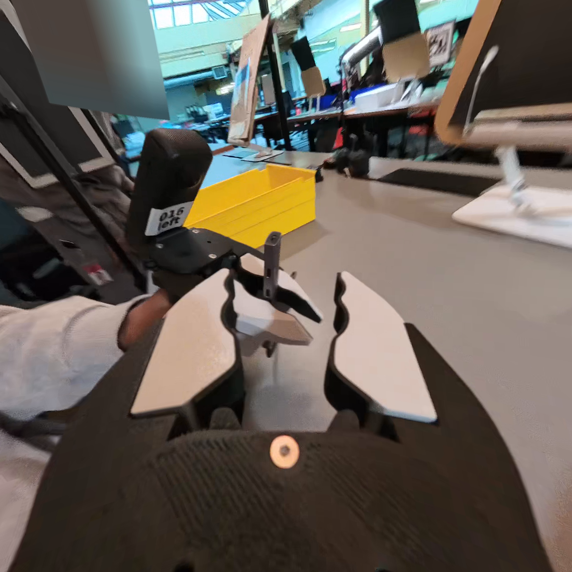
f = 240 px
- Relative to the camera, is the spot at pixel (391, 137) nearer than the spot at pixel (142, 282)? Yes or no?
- no
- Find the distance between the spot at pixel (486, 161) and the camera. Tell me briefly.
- Approximately 1968 millimetres.
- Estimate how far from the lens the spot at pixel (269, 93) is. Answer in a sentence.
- The spot at pixel (269, 93) sits about 3588 millimetres away.
